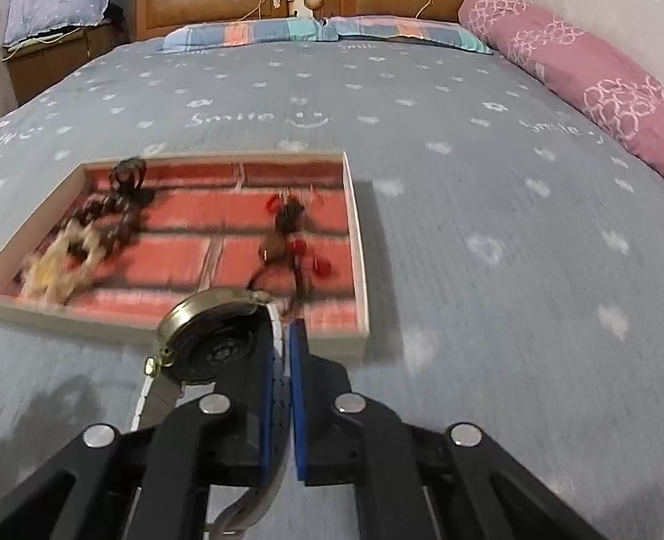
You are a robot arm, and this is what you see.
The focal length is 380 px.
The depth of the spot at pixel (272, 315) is 11.2 cm.
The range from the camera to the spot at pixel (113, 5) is 133.1 cm.
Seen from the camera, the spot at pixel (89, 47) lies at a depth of 124.6 cm.
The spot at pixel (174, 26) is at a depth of 139.7 cm.
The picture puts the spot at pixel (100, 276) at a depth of 28.8 cm.
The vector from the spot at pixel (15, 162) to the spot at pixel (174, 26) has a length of 135.1 cm.
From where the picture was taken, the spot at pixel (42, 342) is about 23.0 cm away.
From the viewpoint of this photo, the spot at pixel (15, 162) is 47.2 cm away.
